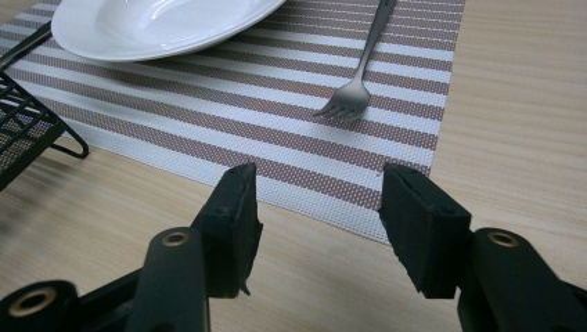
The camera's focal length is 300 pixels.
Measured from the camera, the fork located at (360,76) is 0.201 m away.
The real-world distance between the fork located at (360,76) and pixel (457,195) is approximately 0.099 m.
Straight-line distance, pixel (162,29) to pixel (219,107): 0.118 m.
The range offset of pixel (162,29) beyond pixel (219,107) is 0.058 m.
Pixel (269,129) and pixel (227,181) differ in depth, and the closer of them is pixel (227,181).
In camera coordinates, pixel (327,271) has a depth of 0.134 m.
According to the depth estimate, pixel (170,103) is 0.215 m from the camera.
